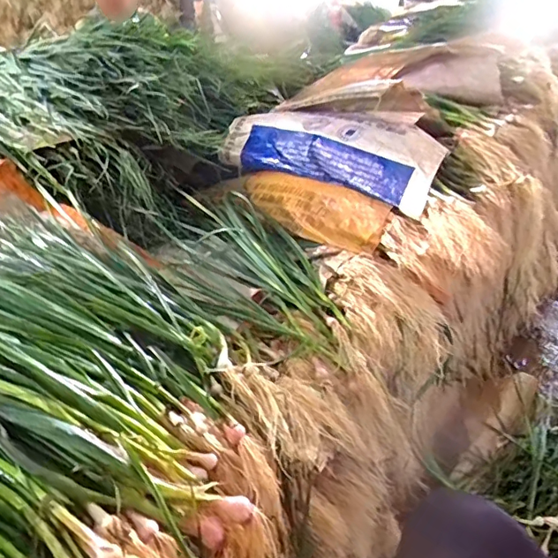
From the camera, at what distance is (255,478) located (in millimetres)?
524

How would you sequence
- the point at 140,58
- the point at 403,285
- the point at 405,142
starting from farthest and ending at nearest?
the point at 140,58 → the point at 405,142 → the point at 403,285

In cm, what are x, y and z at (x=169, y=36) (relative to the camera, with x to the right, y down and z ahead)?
(-28.5, -62.8, 129.9)

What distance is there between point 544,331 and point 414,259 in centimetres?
89.2

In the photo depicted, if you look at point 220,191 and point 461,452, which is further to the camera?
point 220,191

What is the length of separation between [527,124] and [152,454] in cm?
112.6

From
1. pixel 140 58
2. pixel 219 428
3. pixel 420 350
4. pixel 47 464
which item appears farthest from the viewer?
pixel 140 58

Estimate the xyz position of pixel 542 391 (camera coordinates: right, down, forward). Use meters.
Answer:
(0.685, 0.293, 1.308)

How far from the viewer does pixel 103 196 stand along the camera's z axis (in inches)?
40.64

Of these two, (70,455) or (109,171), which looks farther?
(109,171)

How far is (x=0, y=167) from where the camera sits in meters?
0.96

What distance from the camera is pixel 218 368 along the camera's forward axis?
62.8 cm

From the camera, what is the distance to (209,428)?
21.38 inches

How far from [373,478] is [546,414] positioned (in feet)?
2.19

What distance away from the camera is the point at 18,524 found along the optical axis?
41.4cm

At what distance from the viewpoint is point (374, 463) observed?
71.1 cm

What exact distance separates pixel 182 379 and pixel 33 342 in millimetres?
173

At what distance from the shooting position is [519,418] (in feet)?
3.66

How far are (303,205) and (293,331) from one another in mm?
386

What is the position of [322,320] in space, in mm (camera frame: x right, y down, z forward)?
(71, 68, 815)

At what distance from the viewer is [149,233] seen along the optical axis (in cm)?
105.3

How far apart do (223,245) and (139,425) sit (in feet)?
1.77
